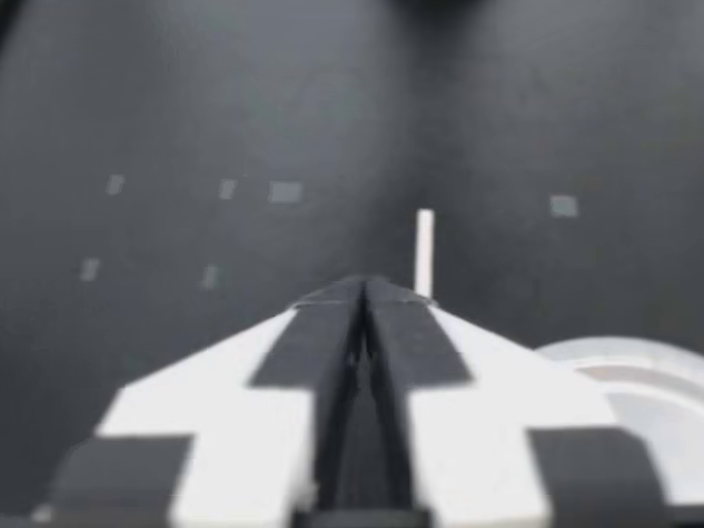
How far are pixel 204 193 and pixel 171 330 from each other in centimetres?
12.0

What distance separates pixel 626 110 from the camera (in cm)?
59.3

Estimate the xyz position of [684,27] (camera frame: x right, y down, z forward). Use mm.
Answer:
(309, -221, 649)

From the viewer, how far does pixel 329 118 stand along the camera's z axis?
0.598 m

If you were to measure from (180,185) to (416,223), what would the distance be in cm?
18.9

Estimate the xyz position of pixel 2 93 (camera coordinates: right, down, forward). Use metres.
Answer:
(-0.305, -0.149, 0.627)

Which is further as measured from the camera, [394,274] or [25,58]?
[25,58]

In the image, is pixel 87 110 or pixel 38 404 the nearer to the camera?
pixel 38 404

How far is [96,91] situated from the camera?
0.624 metres

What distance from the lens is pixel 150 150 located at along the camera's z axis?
1.916ft

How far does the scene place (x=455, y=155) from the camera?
1.873 feet

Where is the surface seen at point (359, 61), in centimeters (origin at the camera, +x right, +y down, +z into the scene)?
(0.7, -18.2, 63.5)

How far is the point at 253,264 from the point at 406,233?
11.5cm

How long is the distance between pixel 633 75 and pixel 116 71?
458mm

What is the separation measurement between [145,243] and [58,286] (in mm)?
67

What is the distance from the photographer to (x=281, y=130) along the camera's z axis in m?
0.592

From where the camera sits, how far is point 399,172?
0.563m

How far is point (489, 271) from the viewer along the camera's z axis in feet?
1.674

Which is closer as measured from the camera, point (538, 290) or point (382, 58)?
point (538, 290)

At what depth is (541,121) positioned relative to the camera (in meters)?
0.589

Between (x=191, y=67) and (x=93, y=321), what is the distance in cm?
25.9
